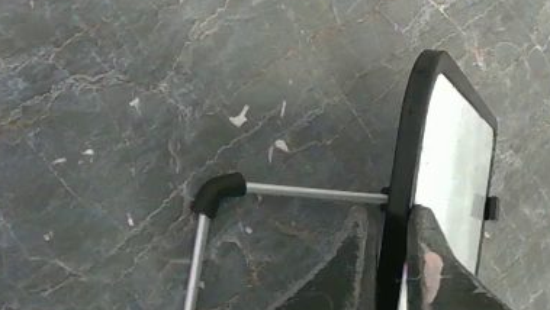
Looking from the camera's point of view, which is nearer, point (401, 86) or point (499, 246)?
point (401, 86)

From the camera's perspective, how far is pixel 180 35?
0.27m

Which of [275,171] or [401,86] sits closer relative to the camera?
[275,171]

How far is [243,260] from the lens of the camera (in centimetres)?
29.7

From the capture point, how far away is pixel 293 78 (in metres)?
0.30

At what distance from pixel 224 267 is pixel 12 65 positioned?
0.387ft

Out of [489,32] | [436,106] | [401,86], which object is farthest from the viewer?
[489,32]

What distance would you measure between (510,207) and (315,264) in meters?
0.15

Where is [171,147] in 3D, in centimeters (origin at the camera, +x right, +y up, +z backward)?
(-4.1, 0.4, -27.6)

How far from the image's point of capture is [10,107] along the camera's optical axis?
0.25 meters

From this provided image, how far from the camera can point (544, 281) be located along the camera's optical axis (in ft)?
1.34

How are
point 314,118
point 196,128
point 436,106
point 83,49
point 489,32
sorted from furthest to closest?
point 489,32 > point 314,118 > point 196,128 > point 83,49 > point 436,106

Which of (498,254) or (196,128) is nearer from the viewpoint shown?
(196,128)

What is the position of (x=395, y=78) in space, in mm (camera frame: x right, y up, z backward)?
(65, 41, -332)

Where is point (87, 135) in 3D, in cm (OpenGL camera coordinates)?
(-7.0, 0.8, -26.0)

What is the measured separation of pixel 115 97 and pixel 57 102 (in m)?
0.02

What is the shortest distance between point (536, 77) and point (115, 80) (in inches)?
10.44

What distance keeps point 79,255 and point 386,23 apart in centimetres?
18.3

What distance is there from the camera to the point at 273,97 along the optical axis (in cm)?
29.8

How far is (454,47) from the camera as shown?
13.83 inches

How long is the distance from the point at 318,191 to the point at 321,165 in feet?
0.04

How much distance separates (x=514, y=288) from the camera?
1.293 feet

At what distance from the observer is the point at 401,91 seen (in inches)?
13.14
